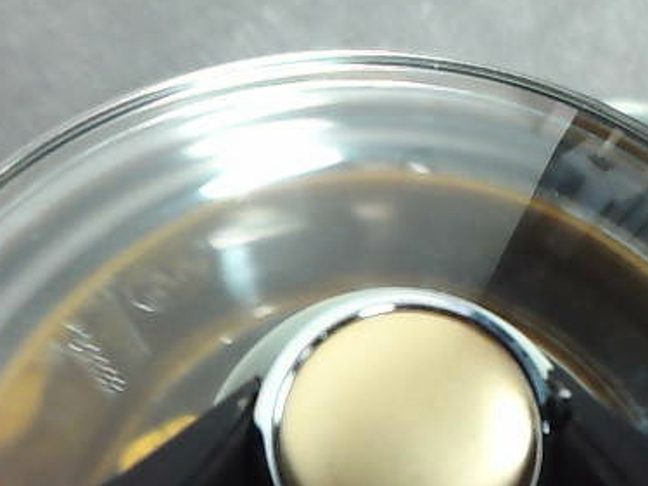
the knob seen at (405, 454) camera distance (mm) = 108
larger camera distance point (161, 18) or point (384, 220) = point (161, 18)
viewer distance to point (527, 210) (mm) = 195
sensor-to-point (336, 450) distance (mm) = 110
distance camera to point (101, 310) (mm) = 195
